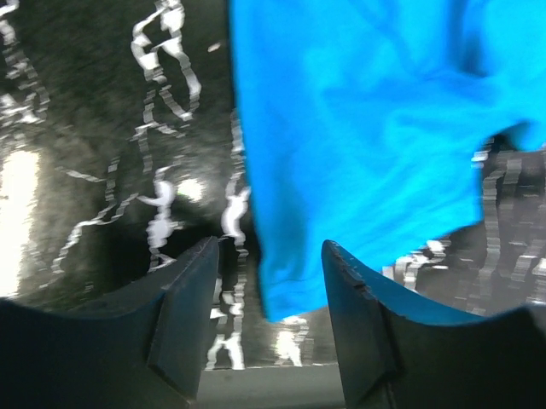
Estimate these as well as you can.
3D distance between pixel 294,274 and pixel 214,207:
5 cm
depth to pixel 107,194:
13 cm
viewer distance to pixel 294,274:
17 cm
